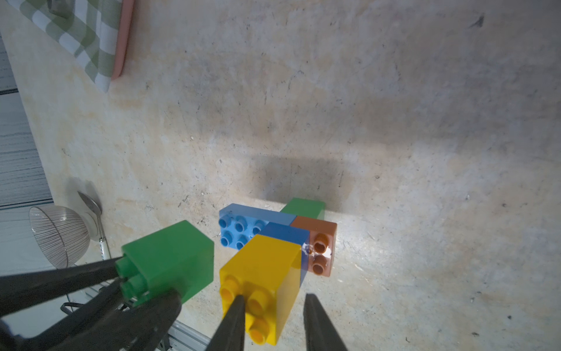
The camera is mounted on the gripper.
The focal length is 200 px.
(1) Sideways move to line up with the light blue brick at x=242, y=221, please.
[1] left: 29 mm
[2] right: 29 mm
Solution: 1
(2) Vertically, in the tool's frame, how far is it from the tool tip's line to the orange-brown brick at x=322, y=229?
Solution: Up: 1 mm
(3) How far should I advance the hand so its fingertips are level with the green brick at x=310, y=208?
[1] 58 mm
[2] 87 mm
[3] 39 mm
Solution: 2
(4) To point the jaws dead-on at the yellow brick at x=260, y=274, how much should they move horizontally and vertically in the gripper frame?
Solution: Left: 9 mm; up: 10 mm
